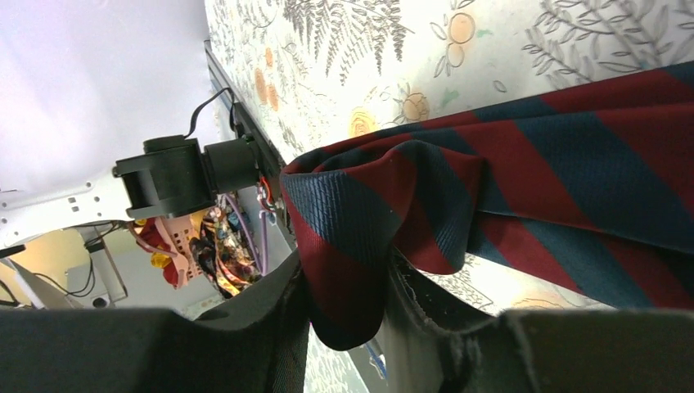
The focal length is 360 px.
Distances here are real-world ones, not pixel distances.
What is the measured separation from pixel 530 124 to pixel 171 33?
643mm

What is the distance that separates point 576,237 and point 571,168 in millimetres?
24

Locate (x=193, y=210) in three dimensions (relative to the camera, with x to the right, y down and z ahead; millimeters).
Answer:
(-175, 11, 393)

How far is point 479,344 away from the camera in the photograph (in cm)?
3.6

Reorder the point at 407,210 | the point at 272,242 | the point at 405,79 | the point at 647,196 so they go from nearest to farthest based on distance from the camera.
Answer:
the point at 647,196 → the point at 407,210 → the point at 405,79 → the point at 272,242

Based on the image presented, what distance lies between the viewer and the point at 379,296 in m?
0.113

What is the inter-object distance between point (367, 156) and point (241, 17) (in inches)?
13.35

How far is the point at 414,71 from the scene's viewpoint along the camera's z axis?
165 millimetres

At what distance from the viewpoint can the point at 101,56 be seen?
1.821ft

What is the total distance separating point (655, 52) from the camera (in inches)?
3.40

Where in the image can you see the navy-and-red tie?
[524, 164]

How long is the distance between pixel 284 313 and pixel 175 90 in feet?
2.254

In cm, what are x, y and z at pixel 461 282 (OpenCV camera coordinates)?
(5.5, 4.1, 17.7)

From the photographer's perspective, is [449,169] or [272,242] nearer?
[449,169]

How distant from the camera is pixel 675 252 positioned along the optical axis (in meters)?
0.090

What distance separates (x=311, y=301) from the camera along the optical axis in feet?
0.327

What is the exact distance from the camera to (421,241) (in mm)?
138

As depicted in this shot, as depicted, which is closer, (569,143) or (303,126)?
(569,143)
